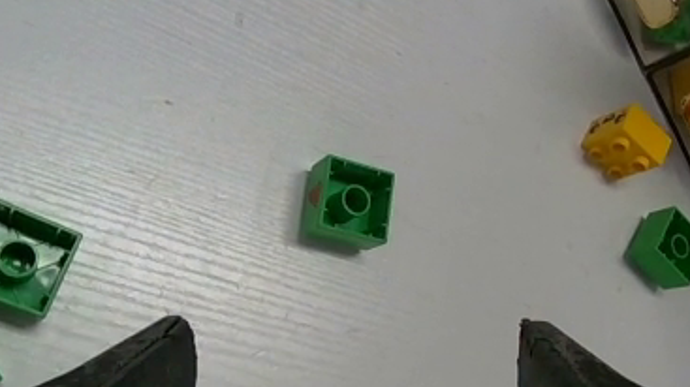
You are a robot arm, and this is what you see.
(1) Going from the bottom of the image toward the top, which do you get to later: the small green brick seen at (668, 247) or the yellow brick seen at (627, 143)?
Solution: the yellow brick
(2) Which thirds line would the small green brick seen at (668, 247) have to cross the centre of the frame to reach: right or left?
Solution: left
